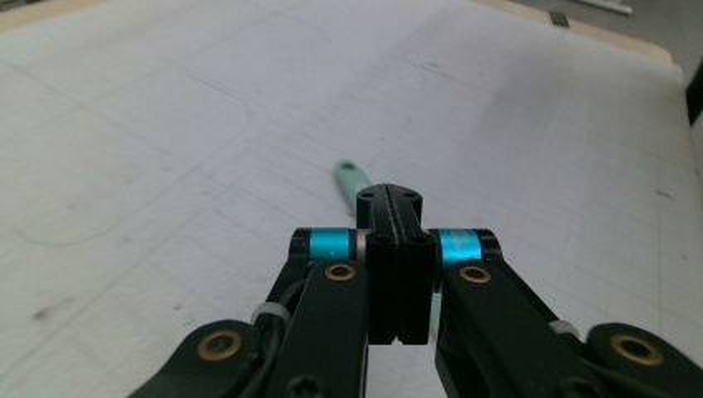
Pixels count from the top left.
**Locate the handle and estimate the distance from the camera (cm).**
<349, 176>, 20.9 centimeters

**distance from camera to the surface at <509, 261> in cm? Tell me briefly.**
The surface at <509, 261> has a depth from the camera of 18.7 centimeters.

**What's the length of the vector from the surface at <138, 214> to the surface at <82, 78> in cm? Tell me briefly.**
A string stretched from the surface at <138, 214> to the surface at <82, 78> would measure 14.4 centimeters.

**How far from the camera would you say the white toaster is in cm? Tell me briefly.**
I can't spot any white toaster.

